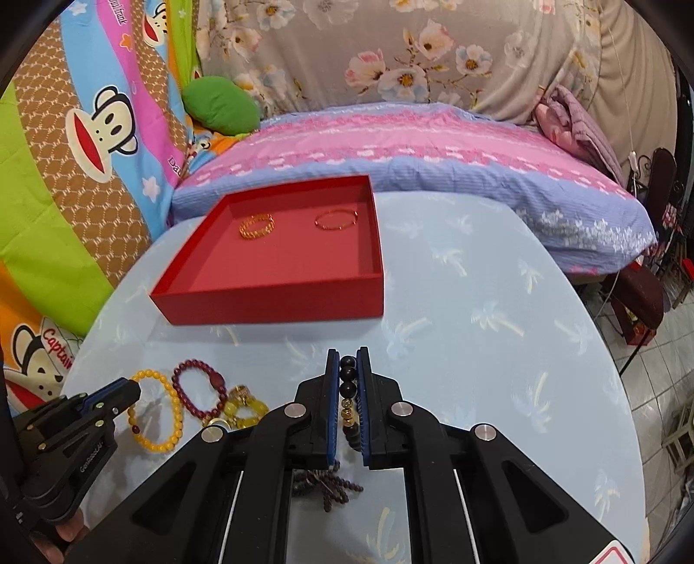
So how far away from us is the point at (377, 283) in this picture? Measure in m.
0.211
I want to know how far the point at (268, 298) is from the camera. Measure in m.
0.224
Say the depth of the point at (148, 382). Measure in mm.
209
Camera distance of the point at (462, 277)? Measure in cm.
26.9
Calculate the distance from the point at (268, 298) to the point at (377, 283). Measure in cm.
9.2
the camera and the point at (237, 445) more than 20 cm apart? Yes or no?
No.
